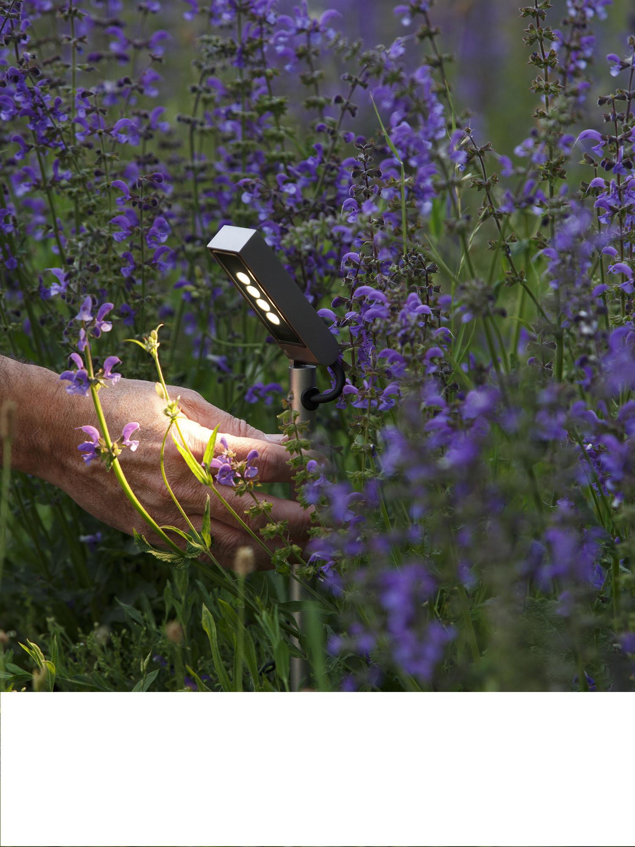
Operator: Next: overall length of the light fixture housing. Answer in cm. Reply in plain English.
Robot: It's 10.2 centimetres long.
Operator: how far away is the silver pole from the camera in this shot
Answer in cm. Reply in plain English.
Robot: Around 79.6 centimetres.
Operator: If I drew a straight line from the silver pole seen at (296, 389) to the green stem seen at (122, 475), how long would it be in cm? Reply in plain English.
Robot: Straight line: 13.5 centimetres.
